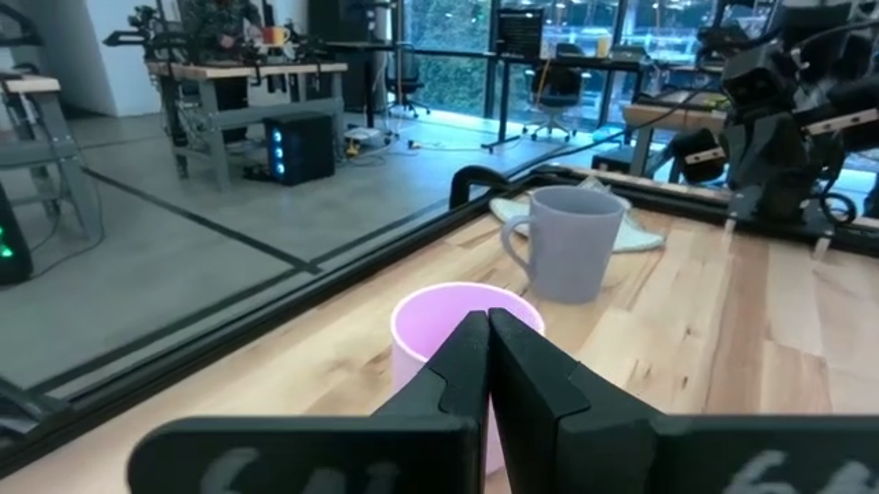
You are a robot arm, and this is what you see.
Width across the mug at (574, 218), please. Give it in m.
approx. 0.102 m
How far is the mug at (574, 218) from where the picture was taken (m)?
approx. 0.394 m
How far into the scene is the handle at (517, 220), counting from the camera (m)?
approx. 0.427 m
